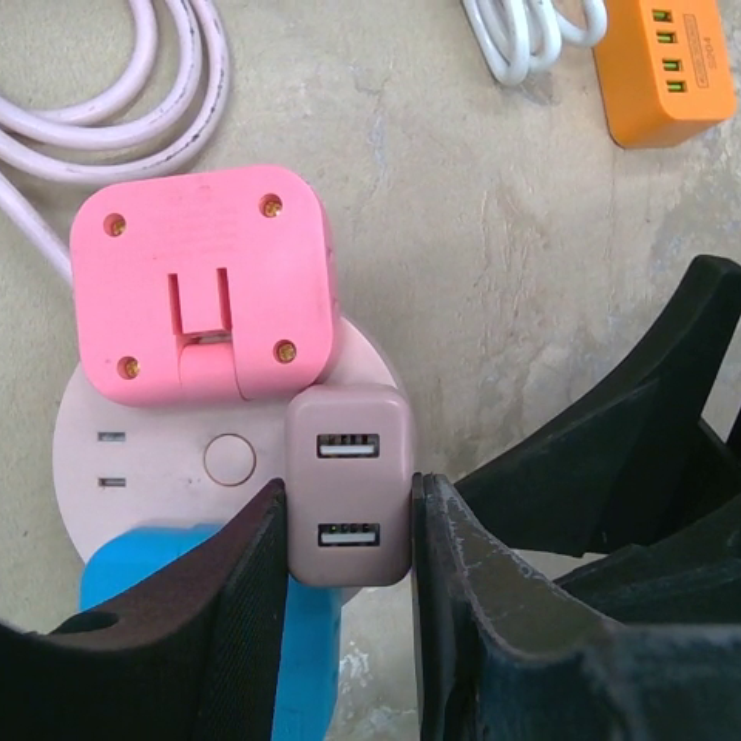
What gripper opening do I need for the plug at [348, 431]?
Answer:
Approximately 2.5 centimeters.
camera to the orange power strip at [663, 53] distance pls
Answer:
Approximately 28.3 centimeters.
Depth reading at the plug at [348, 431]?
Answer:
Approximately 13.2 centimeters.
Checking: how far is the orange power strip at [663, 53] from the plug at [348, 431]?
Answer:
Approximately 24.6 centimeters.
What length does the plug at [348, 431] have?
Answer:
Approximately 4.0 centimeters.
